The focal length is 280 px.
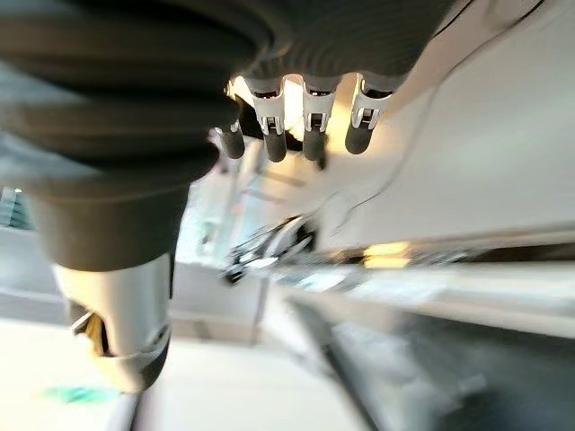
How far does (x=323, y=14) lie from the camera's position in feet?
0.209

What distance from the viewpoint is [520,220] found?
0.268 m

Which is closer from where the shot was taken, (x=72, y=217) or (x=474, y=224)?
(x=72, y=217)

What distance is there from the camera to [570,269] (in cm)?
20.4

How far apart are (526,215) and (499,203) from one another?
2.9 cm

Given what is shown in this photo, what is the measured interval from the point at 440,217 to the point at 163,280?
0.369 meters

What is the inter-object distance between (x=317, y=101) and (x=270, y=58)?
2.93 inches

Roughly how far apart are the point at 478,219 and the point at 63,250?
36.4 cm

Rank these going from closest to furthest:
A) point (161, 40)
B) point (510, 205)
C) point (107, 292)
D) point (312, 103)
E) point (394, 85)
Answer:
point (161, 40) → point (107, 292) → point (394, 85) → point (312, 103) → point (510, 205)

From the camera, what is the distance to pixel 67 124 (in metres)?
0.045

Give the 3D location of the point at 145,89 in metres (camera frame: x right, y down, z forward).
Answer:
(-0.022, -0.024, 0.049)

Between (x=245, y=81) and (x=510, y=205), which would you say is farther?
(x=510, y=205)

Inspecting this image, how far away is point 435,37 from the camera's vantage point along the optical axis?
1.384ft

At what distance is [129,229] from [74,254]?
14 millimetres

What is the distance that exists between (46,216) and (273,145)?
13.7 cm

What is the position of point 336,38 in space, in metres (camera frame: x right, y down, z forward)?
(0.015, -0.047, 0.070)

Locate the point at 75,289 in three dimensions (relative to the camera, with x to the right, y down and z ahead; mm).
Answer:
(-49, 15, 70)

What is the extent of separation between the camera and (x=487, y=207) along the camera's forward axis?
30.2cm

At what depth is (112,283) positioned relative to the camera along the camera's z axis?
0.069 meters

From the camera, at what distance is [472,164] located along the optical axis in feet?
1.083

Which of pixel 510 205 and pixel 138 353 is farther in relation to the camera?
pixel 510 205

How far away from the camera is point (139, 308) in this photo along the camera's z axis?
76 mm

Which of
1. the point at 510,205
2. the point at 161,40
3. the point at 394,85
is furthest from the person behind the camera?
the point at 510,205
